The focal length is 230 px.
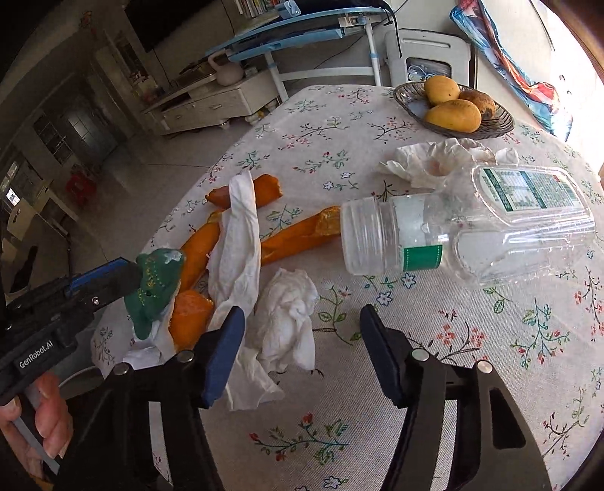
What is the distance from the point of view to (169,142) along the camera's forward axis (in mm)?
1747

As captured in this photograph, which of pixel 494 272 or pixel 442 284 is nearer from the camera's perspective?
pixel 494 272

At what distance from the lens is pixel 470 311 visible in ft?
0.338

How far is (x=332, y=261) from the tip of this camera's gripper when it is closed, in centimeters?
4.0

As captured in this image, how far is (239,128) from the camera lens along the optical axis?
132.7 centimetres

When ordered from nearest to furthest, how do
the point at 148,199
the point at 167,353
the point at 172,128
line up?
the point at 167,353 < the point at 148,199 < the point at 172,128

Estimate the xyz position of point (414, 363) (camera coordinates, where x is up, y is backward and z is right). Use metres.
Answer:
(-0.038, -0.068, 0.039)

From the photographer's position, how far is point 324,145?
215 mm

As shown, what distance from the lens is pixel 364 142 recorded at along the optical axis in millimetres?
201

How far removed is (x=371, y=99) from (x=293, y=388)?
323mm

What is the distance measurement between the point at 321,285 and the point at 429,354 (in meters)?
0.079

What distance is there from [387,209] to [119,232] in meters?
1.652

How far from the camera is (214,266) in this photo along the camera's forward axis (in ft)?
0.494

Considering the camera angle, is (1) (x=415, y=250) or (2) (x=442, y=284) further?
(2) (x=442, y=284)

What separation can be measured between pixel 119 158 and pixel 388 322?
12.968ft

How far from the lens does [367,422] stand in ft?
0.296

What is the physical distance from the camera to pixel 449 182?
9.4cm

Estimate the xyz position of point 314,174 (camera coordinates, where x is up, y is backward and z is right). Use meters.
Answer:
(0.069, -0.194, 0.011)

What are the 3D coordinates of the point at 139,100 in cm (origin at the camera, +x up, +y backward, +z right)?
(161.7, -158.9, -171.3)

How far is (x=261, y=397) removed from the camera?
0.329 ft

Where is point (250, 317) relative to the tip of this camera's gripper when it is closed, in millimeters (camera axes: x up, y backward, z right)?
(-2, -6, -32)

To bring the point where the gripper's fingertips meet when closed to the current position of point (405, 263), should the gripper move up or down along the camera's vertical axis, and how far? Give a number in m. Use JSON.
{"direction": "up", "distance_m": 0.032}

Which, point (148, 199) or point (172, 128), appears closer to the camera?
point (148, 199)

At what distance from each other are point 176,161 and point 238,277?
1.684 meters

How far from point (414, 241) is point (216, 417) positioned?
0.478ft

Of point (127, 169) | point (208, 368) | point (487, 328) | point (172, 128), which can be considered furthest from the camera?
point (127, 169)

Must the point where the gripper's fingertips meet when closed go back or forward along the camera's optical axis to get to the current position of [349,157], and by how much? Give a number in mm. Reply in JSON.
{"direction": "forward", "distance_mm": 65}
